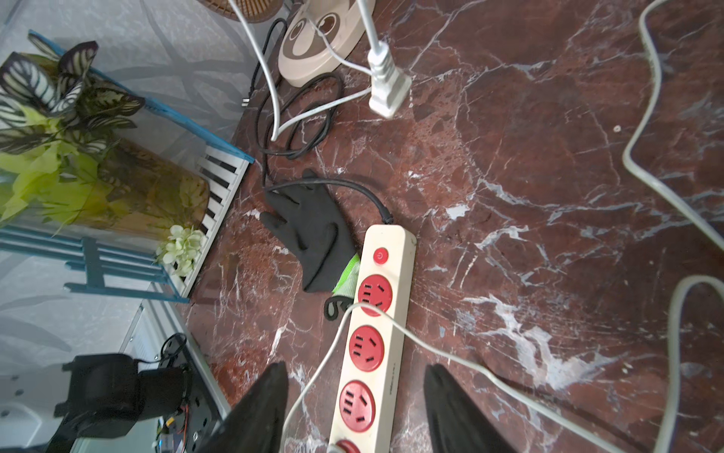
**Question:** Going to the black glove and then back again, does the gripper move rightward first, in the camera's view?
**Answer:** No

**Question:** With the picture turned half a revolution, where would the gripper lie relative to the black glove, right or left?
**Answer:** Left

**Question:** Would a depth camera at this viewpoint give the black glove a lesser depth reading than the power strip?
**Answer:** No

